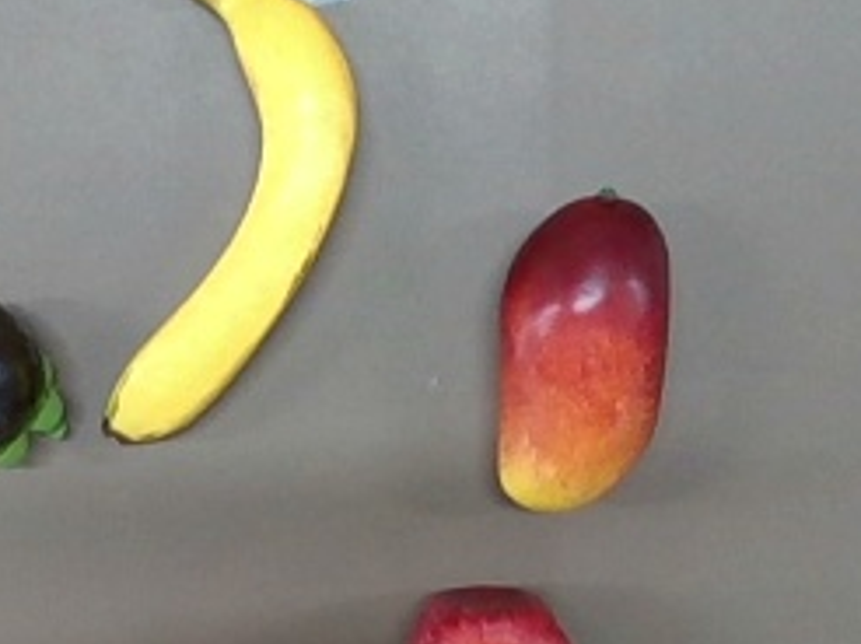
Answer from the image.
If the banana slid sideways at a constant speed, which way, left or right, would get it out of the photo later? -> right
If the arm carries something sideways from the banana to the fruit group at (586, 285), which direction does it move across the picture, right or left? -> right
